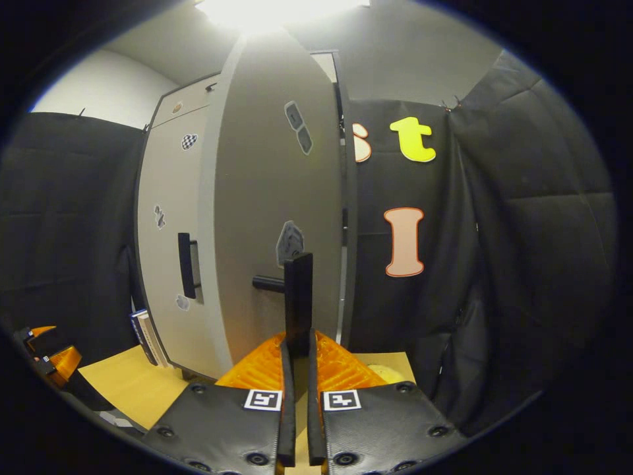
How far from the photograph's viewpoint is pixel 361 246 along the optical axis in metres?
0.871

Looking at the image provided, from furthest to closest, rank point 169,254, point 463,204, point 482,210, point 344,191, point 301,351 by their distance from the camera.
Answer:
point 463,204
point 482,210
point 169,254
point 344,191
point 301,351

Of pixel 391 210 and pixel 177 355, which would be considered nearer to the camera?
pixel 177 355

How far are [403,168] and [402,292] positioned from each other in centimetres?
61.7

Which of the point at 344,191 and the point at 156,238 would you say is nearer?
the point at 344,191

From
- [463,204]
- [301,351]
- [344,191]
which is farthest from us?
[463,204]

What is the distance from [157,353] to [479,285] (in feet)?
4.228

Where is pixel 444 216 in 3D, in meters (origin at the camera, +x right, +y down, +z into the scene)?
(0.564, -0.106, 0.807)

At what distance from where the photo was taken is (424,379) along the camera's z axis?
0.775m

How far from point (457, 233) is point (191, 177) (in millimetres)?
966

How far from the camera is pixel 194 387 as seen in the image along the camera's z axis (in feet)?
0.180

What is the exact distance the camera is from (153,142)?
37.6 centimetres

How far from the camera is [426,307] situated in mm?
832

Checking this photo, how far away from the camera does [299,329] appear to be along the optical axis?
0.399 feet

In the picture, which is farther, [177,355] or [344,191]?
[177,355]

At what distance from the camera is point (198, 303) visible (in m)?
0.375

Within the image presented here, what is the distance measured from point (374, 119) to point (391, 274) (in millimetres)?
834

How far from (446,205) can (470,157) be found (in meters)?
0.276

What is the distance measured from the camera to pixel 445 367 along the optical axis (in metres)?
0.695

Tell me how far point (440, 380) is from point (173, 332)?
3.831ft

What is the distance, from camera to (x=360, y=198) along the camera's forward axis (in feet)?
2.858

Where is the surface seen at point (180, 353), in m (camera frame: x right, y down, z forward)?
(-0.372, 0.370, 0.418)

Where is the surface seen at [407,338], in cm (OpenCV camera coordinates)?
(45.3, 54.9, 85.5)
